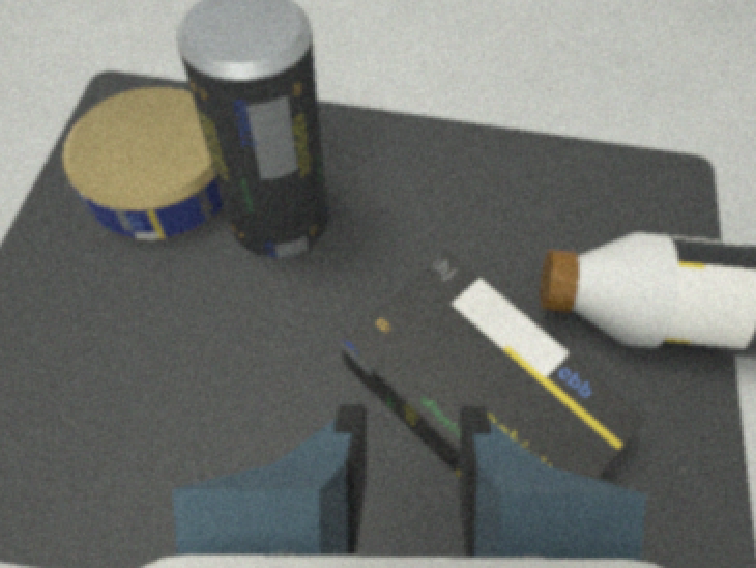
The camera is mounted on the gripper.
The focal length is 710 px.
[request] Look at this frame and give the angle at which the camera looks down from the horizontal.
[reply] 59 deg
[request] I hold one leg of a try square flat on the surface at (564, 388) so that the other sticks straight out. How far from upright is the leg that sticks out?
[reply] 0 deg
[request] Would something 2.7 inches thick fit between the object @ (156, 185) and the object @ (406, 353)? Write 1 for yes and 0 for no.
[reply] 1
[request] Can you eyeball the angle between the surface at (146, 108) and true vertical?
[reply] 90 deg
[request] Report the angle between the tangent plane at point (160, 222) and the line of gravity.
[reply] 0 deg
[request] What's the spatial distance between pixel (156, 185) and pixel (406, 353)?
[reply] 6.1 inches
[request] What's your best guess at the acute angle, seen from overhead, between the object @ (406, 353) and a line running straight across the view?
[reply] 46 deg
